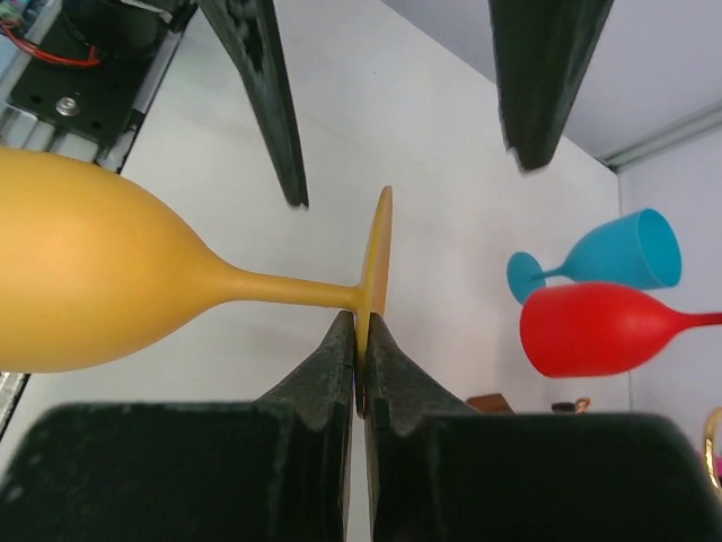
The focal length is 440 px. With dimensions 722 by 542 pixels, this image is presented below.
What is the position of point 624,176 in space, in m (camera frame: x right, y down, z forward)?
(0.482, -0.174, 0.811)

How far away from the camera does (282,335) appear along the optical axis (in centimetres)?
38.2

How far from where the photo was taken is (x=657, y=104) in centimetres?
70.0

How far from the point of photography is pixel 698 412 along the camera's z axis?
0.59 metres

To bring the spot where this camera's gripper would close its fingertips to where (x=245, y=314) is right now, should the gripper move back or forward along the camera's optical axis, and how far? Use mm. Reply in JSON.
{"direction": "forward", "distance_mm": 220}

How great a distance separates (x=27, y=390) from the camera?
0.922 ft

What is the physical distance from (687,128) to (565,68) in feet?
2.69

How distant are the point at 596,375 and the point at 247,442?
384mm

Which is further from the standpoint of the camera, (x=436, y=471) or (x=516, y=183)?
(x=516, y=183)

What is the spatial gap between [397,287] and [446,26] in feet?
1.35

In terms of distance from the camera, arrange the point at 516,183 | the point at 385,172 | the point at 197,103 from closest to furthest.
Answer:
the point at 197,103, the point at 385,172, the point at 516,183

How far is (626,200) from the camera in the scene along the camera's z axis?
789 mm

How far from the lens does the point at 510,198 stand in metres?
0.60

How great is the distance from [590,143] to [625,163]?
7.6 centimetres

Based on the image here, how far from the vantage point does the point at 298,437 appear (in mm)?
35

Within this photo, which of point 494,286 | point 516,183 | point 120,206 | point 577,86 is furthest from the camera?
point 516,183

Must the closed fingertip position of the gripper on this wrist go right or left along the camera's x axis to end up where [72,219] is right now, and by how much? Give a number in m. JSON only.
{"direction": "left", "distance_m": 0.076}

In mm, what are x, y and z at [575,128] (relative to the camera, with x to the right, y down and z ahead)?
(374, -252, 774)

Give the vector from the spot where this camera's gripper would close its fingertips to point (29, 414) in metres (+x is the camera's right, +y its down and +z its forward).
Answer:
(-0.212, 0.075, 0.129)

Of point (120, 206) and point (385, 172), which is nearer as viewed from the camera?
point (120, 206)

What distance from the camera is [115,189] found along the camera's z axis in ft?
0.43

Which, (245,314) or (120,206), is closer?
(120,206)

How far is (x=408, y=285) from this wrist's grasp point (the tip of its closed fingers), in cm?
32.4

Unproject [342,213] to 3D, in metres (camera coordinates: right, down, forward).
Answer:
(-0.022, -0.057, 0.446)

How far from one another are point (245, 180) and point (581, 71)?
1.142ft

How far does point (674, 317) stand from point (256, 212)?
1.108 ft

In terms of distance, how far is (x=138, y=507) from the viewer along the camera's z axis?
0.03m
